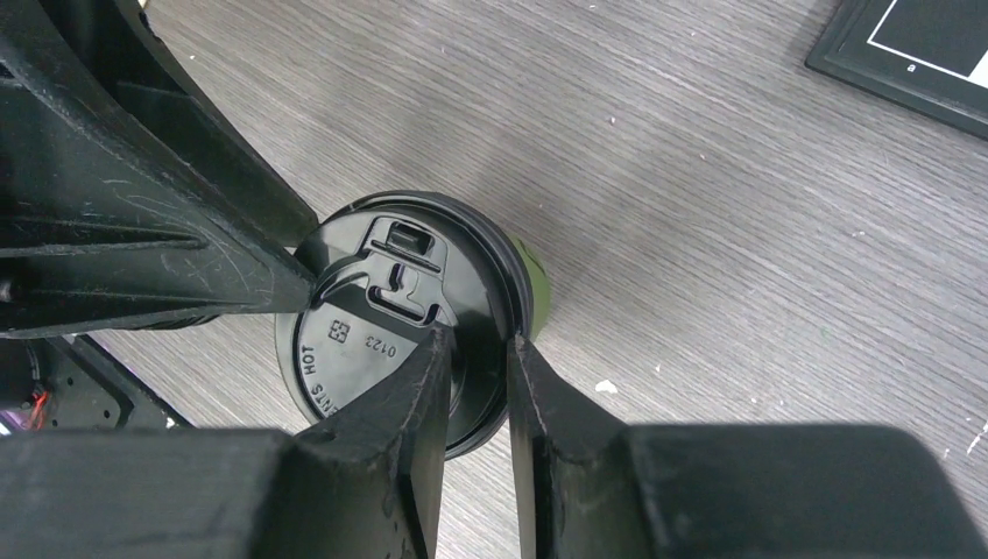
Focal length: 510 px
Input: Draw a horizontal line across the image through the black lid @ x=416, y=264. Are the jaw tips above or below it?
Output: Below.
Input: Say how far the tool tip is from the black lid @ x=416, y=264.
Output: Approximately 30 mm.
